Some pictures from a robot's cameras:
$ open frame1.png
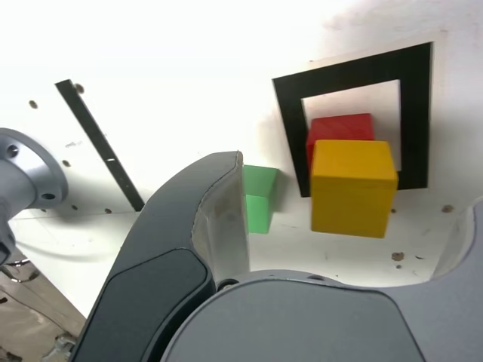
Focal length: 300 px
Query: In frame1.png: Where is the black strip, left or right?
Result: left
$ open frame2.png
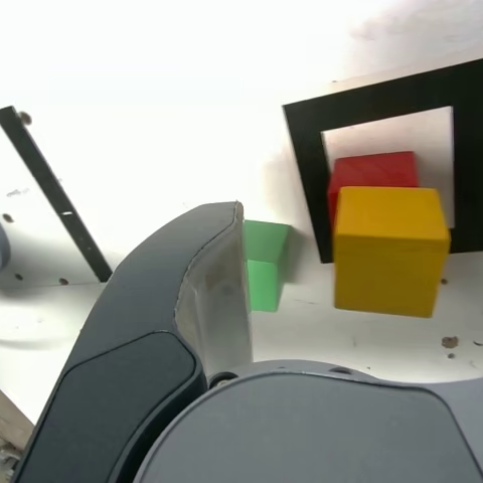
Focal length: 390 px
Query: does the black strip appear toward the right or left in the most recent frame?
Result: left
